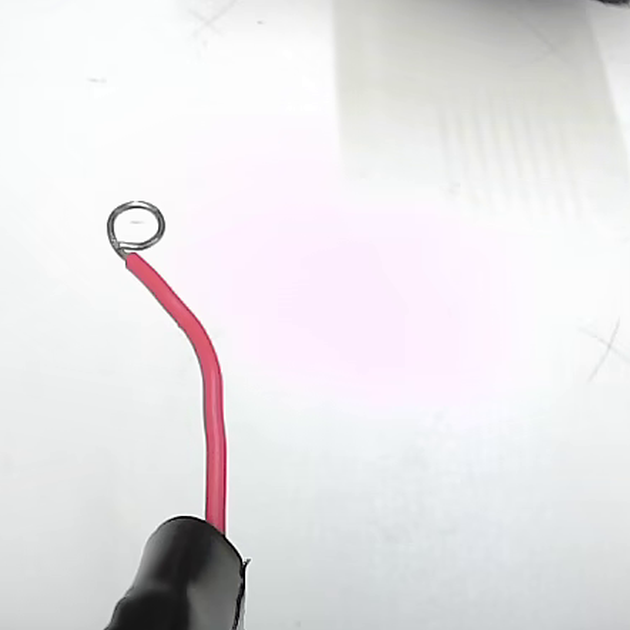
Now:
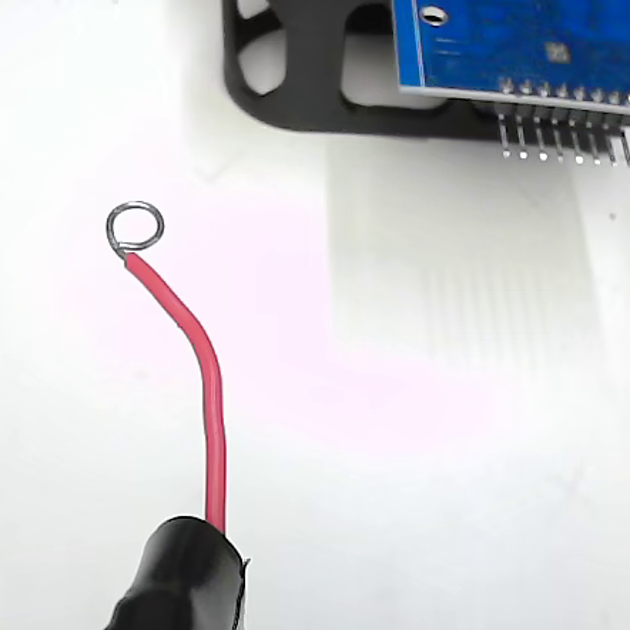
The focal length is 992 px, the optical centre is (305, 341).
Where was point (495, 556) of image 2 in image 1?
[529, 410]
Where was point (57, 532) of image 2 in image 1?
[43, 391]
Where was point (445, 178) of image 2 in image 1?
[458, 21]
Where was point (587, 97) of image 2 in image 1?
out of view
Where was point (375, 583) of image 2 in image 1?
[398, 440]
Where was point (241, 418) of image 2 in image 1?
[246, 261]
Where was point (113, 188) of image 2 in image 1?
[106, 34]
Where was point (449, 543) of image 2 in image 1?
[478, 395]
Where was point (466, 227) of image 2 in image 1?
[483, 68]
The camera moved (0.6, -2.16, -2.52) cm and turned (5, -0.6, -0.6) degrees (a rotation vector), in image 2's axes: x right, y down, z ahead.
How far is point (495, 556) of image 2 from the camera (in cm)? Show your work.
Match in image 1: (529, 410)
Lens distortion: too large to triangulate
Estimated depth: about 27.4 cm
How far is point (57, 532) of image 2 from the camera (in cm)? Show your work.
Match in image 1: (43, 391)
Lens distortion: too large to triangulate
Estimated depth: about 27.6 cm
